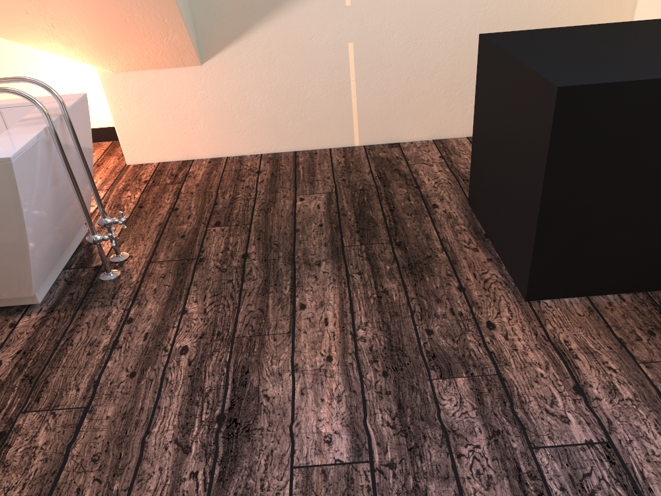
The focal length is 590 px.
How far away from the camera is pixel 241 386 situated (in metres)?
1.84

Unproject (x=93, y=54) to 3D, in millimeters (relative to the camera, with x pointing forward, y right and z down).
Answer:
(3231, -1287, -1050)

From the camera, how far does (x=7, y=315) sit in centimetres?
228

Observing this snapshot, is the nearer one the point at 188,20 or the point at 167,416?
the point at 167,416

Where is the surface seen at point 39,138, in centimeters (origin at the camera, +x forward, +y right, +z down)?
(207, -102, -38)

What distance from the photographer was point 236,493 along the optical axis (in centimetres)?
150

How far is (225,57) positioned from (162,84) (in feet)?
1.34

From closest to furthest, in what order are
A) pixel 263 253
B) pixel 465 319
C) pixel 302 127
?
1. pixel 465 319
2. pixel 263 253
3. pixel 302 127

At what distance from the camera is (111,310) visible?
7.42ft

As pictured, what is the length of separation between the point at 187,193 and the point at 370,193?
1.00 meters

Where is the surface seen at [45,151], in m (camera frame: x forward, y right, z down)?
(2.14, -1.03, -0.35)

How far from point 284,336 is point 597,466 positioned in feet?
3.43

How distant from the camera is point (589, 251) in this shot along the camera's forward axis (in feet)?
6.55

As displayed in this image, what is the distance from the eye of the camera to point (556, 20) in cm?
334

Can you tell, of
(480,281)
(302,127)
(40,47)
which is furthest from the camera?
(302,127)

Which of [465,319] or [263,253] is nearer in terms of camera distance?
[465,319]

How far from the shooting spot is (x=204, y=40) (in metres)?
3.31

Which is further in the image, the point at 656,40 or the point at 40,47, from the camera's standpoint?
the point at 40,47

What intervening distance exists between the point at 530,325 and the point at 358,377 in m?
0.63

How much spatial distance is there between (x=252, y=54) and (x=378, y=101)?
781 mm

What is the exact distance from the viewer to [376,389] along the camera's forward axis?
1.78 m

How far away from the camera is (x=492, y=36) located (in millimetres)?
2375

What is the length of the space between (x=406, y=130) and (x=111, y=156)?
75.2 inches
